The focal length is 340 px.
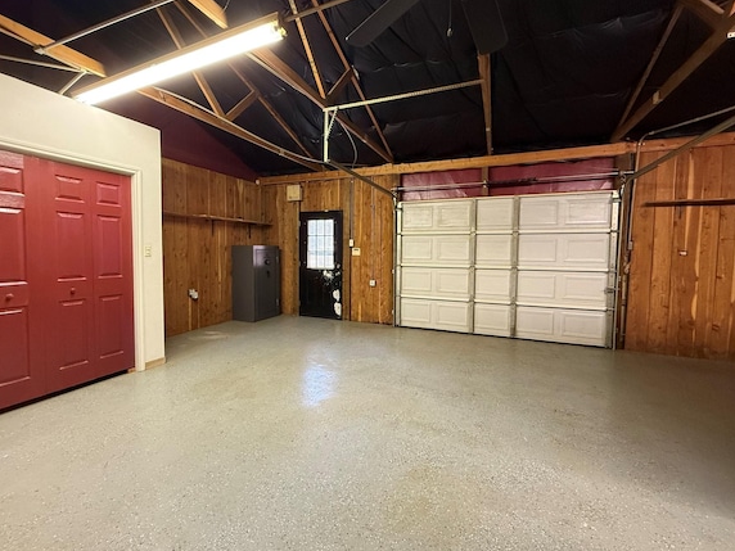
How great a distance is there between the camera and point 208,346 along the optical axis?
14.3ft

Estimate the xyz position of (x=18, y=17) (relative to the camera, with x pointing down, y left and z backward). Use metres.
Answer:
(-2.18, 2.95, -2.71)

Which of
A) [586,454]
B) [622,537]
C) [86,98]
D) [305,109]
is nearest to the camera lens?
[622,537]

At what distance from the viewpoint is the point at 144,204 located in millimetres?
3347

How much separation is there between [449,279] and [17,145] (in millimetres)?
4961

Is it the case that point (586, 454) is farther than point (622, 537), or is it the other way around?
point (586, 454)

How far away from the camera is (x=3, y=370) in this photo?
2.48 m

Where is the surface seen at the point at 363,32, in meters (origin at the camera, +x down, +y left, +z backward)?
(-1.59, 0.03, -2.15)

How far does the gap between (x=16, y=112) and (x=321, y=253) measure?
4286mm

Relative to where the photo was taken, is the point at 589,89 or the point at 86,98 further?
the point at 589,89

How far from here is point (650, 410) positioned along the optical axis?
9.17 ft

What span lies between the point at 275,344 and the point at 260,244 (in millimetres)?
2569

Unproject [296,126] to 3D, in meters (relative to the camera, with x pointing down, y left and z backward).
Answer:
(-2.14, 1.03, -4.73)

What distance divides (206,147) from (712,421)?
21.5 ft

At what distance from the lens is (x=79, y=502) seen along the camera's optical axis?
1675 mm

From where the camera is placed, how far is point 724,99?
11.1 ft

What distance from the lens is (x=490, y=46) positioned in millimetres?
2189

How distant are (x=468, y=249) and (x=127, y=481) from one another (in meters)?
4.65

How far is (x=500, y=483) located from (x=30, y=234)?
147 inches

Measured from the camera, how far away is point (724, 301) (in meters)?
4.08

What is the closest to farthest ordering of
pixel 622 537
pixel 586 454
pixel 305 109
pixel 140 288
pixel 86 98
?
pixel 622 537
pixel 586 454
pixel 86 98
pixel 140 288
pixel 305 109

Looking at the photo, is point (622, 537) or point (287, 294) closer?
point (622, 537)

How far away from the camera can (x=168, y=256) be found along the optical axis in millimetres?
4761
